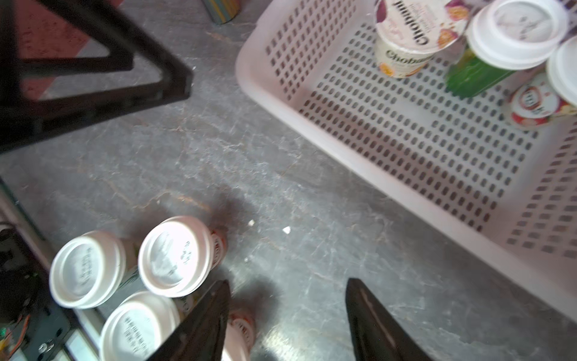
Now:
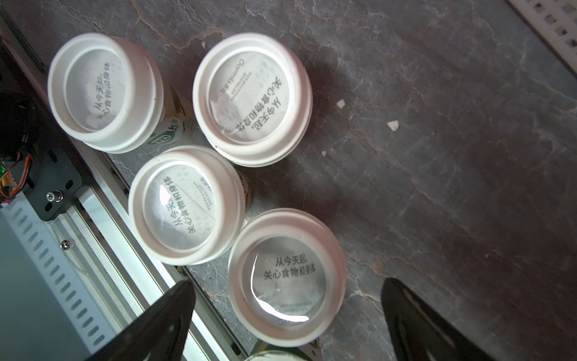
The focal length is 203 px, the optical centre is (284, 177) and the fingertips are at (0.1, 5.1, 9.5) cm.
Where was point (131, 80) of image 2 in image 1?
[102, 258]
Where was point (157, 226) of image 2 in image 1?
[120, 358]
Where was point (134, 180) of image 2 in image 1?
[105, 325]
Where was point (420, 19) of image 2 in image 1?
[287, 161]
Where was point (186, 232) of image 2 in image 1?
[141, 356]
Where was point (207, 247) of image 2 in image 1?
out of view
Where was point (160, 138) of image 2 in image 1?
[127, 282]
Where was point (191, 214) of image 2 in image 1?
[145, 340]
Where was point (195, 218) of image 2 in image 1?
[148, 342]
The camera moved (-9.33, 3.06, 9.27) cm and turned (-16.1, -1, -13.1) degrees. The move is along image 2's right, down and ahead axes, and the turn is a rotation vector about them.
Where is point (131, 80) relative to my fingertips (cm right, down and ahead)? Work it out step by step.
In image 1: (102, 258)
Lens distortion: small, but non-square pixels can throw off triangulation
Estimated depth ≈ 12.2 cm
Right of the camera ≈ -9.2 cm
Down from the camera ≈ -5.4 cm
From the fingertips = (right, down, depth) - fingertips = (-9.2, -5.4, 12.2) - (0.1, 5.1, 9.5) = (-9.3, -10.5, 2.7) cm
Would the fingertips close on that exact spot? no
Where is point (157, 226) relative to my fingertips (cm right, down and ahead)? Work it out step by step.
In image 1: (120, 358)
Lens distortion: small
Corrected for the turn = (120, 358) rotated by (16.1, 1, 13.1) degrees = (125, 241)
Parallax in x = 125 - 157 = -32 px
Pixels from centre = 125 - 284 = -159 px
Depth = (focal length · move right - pixels from centre · move ahead) / parallax = (203 · (-9.33) - (-159) · 9.27) / (-32) = (-1893.99 - (-1473.93)) / (-32) = -420.06 / (-32) = 13.1 cm
Right of the camera ≈ -8.2 cm
Down from the camera ≈ 3.0 cm
From the fingertips = (right, down, depth) - fingertips = (-8.2, 3.0, 13.1) - (0.1, 5.1, 9.5) = (-8.3, -2.1, 3.6) cm
Would the fingertips close on that exact spot? no
